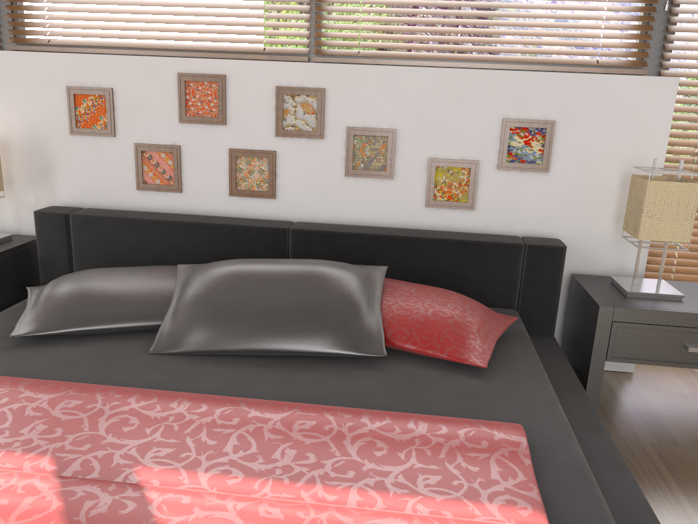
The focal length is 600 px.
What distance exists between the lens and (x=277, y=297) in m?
1.86

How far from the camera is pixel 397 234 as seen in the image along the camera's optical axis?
7.75 feet

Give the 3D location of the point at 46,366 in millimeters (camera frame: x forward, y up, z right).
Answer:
(1709, -294, -857)

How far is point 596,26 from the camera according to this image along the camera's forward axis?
8.21ft

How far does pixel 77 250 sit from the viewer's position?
252cm

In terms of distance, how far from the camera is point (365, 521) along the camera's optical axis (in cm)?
107

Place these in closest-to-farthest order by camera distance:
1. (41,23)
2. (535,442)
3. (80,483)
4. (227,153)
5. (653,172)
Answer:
(80,483), (535,442), (653,172), (227,153), (41,23)

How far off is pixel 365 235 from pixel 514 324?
0.65 meters

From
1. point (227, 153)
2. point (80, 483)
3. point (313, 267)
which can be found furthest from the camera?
point (227, 153)

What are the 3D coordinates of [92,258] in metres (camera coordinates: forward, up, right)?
(2.52, 0.02, -1.07)

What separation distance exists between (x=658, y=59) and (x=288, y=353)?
2.00 m

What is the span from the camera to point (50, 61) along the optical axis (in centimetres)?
252

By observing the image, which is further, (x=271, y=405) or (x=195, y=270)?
(x=195, y=270)

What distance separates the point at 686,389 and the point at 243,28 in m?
2.43

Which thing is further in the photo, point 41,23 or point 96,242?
point 41,23

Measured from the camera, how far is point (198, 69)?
2.46m

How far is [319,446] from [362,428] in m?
0.12

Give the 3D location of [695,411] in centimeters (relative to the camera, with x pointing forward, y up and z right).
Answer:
(226, -56, 129)

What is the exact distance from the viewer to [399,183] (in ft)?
8.15

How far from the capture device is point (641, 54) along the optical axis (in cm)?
251

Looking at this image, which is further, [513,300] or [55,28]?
[55,28]

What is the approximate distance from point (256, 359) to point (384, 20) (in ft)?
5.23

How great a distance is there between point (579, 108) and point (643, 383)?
1.14 m
